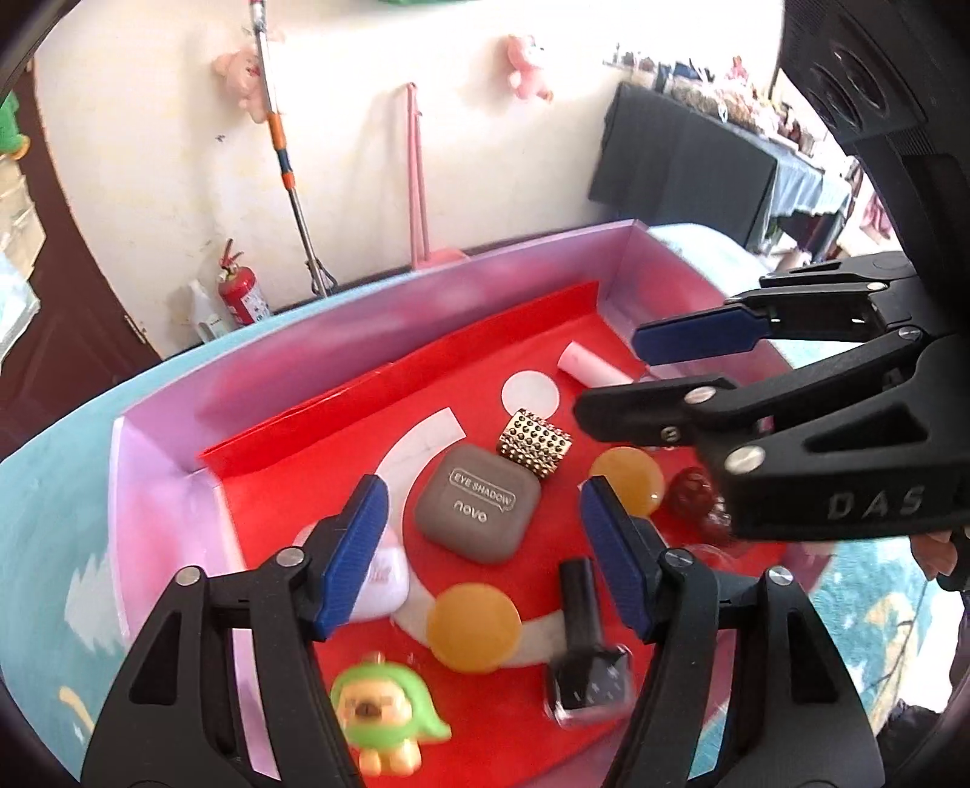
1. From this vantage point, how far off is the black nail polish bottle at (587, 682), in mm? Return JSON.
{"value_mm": 106}
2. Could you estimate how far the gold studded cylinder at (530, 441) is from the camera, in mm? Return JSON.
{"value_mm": 170}
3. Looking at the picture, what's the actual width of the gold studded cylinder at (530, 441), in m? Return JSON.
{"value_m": 0.030}
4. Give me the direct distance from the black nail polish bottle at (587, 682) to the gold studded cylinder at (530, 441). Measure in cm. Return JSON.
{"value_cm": 11.1}
